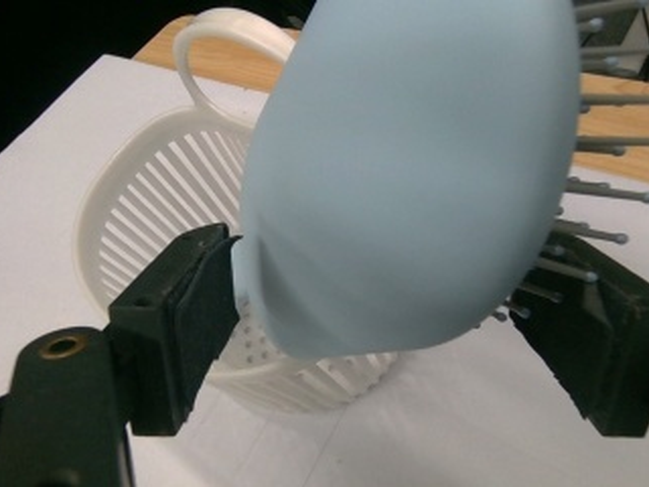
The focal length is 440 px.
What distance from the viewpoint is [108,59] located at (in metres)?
0.441

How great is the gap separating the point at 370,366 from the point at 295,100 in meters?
0.128

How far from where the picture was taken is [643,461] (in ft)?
0.533

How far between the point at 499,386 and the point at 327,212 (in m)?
0.152

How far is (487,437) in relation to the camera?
7.14 inches

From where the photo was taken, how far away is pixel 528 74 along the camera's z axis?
0.145ft

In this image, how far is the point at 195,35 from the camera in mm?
148

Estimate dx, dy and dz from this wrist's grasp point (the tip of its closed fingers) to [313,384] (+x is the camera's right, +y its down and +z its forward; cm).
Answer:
(-1.6, 4.1, 4.4)

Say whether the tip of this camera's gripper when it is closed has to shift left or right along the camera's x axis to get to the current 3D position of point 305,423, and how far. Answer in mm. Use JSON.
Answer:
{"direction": "left", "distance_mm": 21}

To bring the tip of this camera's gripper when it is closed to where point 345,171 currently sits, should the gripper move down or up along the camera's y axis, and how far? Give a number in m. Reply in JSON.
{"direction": "up", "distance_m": 0.020}

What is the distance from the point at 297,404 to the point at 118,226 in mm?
111

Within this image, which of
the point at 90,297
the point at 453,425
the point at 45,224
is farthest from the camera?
the point at 45,224

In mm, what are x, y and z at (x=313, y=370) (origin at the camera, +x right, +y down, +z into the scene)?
(-3, 41, 144)

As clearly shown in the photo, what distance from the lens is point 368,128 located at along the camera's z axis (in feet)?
0.218

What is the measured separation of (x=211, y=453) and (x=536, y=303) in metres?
0.175

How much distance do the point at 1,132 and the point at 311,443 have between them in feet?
3.217

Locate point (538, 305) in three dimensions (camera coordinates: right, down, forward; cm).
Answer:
(4.7, 1.4, 9.4)

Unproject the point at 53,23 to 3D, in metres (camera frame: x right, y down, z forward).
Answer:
(-0.554, -0.451, 0.912)

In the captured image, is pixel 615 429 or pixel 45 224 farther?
pixel 45 224

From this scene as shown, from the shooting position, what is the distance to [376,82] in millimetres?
64

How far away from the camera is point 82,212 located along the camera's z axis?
0.593 feet

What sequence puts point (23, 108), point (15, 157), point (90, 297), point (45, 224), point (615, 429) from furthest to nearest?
1. point (23, 108)
2. point (15, 157)
3. point (45, 224)
4. point (90, 297)
5. point (615, 429)

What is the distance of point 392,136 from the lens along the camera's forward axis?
0.205ft

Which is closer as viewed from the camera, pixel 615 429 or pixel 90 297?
pixel 615 429

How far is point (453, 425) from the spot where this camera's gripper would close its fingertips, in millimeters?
112

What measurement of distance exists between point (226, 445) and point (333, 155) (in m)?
0.181

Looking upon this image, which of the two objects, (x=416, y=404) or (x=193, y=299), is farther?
(x=416, y=404)
